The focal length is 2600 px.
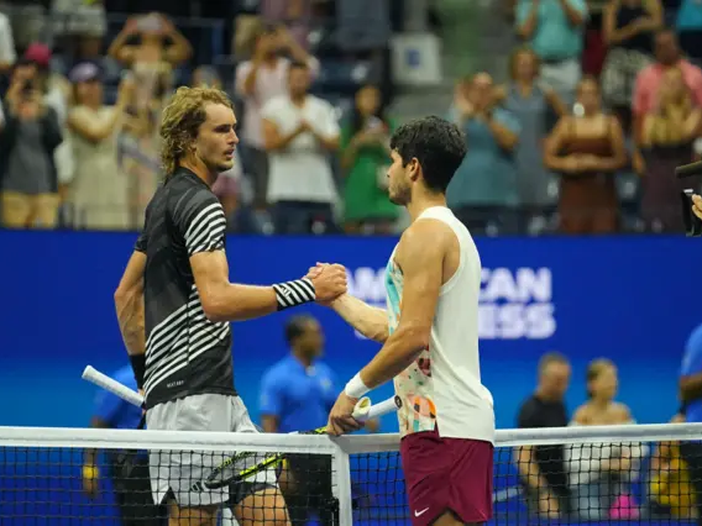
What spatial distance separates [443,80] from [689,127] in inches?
155

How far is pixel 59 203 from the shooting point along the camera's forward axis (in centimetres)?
2177

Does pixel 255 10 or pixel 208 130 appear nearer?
pixel 208 130

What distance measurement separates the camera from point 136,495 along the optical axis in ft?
46.5

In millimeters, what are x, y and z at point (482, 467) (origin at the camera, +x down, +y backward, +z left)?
(757, -9625, -487)

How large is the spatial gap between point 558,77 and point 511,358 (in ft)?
13.4

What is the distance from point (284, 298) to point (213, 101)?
36.5 inches

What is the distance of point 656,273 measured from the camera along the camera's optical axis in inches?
881

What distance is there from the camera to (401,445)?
9.91 meters

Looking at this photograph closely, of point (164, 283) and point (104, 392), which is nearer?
point (164, 283)

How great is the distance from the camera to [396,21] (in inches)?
1055

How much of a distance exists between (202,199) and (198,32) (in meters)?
15.9

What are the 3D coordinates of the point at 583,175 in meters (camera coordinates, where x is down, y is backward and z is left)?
(-0.76, -22.57, -2.02)

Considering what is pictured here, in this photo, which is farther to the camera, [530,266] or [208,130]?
[530,266]

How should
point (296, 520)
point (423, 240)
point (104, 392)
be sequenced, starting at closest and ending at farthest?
point (423, 240) < point (296, 520) < point (104, 392)

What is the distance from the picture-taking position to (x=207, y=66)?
82.4 feet

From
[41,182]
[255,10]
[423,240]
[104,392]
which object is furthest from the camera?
[255,10]

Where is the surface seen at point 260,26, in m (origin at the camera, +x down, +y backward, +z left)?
(-2.23, -24.47, 0.85)

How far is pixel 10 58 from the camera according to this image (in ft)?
75.3

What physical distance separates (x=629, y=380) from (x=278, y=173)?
3.49 meters

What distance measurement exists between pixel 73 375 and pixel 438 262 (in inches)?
481

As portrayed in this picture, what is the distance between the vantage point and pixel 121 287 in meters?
11.1

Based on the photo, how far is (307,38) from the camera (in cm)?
2527
